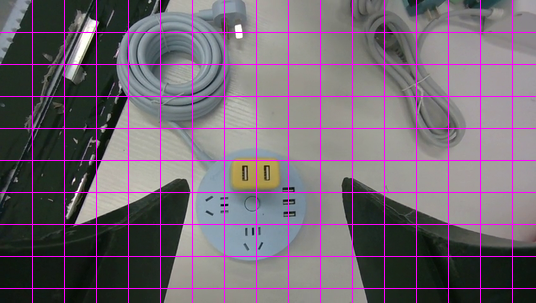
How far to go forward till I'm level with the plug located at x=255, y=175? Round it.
2 inches
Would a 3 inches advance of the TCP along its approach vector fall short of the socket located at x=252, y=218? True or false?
False
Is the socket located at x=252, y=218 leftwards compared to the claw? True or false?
True
